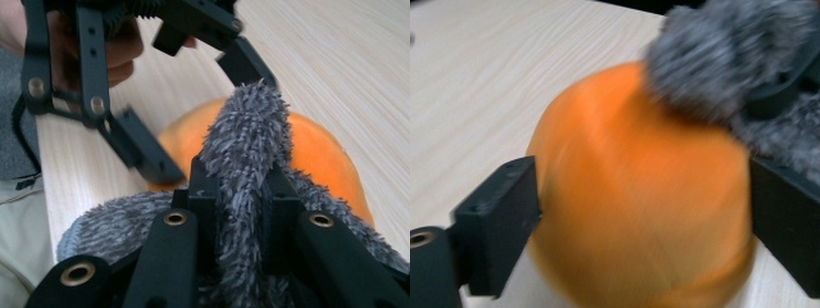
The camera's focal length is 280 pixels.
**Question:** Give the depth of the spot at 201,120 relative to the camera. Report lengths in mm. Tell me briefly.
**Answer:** Close to 128 millimeters.

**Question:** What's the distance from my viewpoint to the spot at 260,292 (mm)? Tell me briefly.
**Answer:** 73 millimeters from the camera.

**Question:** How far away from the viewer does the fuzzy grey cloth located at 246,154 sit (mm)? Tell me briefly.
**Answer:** Maybe 86 millimeters.

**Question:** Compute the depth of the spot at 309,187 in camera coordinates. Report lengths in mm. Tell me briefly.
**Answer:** Around 95 millimeters.

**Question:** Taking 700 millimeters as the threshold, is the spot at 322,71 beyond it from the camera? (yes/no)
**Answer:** No.

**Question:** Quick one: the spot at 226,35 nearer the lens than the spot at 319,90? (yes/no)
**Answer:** Yes.

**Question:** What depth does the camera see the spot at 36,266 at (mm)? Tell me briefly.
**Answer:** Somewhere near 290 millimeters.

